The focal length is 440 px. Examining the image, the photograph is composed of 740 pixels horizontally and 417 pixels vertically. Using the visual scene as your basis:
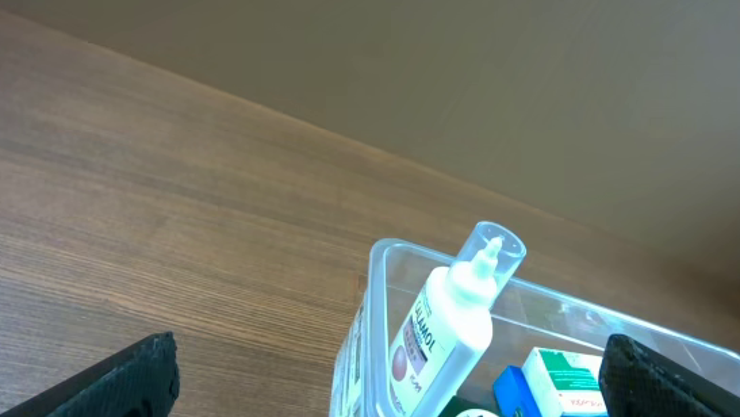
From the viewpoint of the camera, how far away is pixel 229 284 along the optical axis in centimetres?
32.2

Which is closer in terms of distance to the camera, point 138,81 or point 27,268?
point 27,268

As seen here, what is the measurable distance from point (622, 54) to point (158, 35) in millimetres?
586

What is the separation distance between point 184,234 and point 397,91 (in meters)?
0.342

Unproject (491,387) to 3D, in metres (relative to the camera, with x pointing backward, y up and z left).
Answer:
(-0.332, -0.137, -0.093)

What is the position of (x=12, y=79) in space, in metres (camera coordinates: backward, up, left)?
(-0.426, 0.122, 0.337)

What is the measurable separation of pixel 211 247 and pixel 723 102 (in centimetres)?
68.7

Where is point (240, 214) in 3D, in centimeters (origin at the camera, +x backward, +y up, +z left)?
(-39.2, -0.5, 11.3)

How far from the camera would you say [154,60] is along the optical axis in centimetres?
55.9

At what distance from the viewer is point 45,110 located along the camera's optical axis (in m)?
0.406

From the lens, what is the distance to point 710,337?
0.541 metres

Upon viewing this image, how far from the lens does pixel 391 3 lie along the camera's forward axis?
51.7 cm

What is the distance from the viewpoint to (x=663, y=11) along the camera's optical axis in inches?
20.31

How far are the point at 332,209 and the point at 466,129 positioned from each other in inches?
10.21

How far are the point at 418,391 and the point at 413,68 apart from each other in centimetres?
42.5

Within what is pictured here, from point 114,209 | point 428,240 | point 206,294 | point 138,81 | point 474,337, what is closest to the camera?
point 474,337

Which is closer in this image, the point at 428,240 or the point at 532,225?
the point at 428,240

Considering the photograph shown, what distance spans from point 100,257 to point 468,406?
10.21 inches

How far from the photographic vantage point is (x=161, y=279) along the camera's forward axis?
0.304 m

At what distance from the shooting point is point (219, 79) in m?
0.571

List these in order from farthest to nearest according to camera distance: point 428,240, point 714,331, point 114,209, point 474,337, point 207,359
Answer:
point 714,331 → point 428,240 → point 114,209 → point 207,359 → point 474,337

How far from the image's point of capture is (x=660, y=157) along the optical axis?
0.636 metres

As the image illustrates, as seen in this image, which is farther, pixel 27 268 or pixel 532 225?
pixel 532 225
